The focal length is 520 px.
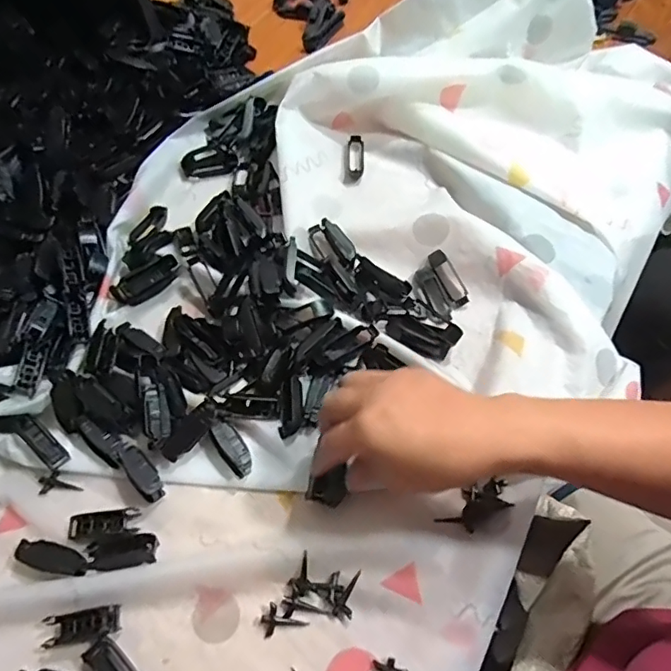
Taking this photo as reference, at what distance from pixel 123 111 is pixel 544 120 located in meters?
0.420

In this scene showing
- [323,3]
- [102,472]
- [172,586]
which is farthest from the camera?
[323,3]

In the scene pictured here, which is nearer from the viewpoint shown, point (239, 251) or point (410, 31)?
point (239, 251)

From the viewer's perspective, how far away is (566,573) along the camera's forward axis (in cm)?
41.6

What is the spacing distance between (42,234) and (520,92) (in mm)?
464

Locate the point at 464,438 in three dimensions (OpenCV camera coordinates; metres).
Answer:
(0.074, 0.059, 0.297)

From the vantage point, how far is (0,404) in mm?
395

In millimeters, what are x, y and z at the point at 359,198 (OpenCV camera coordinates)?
(24, -138, 526)

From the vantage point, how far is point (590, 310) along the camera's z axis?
44.4cm

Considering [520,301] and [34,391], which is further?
[520,301]

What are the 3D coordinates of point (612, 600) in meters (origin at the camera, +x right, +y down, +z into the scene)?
(0.239, 0.228, 0.450)

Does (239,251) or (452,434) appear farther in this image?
(239,251)

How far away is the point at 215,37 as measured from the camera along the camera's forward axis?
59.7 cm

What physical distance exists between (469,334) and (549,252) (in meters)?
0.105

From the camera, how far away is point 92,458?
0.400 metres

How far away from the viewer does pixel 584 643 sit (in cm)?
40.1

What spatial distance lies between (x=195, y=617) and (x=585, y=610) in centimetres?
29.2

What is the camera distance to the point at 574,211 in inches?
18.76

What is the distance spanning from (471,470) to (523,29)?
47.9 cm

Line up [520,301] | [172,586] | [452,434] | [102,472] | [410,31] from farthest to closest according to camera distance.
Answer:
[410,31]
[520,301]
[102,472]
[172,586]
[452,434]

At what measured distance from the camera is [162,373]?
40.7 centimetres

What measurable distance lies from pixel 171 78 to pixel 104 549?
0.468 m

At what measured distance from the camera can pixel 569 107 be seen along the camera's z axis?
50.8cm
